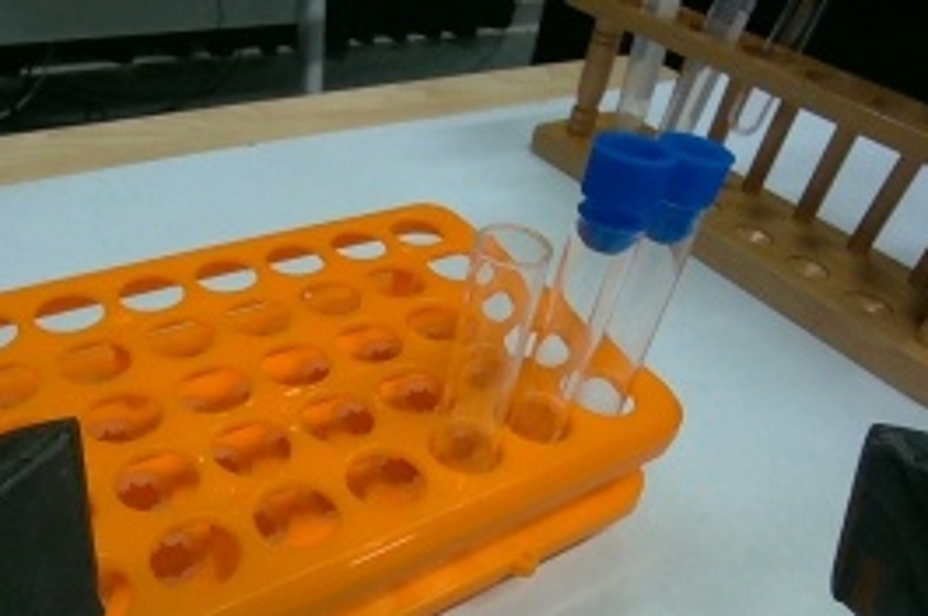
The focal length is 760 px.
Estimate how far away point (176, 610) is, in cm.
14.3
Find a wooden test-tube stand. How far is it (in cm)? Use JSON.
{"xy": [905, 323], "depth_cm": 30.7}
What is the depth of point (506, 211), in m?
0.37
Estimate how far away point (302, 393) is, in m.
0.19
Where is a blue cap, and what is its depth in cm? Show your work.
Pixel: (625, 176)
Endpoints: (609, 249), (638, 134)
Size in pixels = √((638 − 609)² + (249 − 134)²) = 119 px
Physical size ≈ 2.3 cm
Distance from the camera = focal length × physical size ÷ size in pixels = 760 × 2.3 ÷ 119 = 14.7 cm
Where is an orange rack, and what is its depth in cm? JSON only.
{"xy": [239, 358], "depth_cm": 19.6}
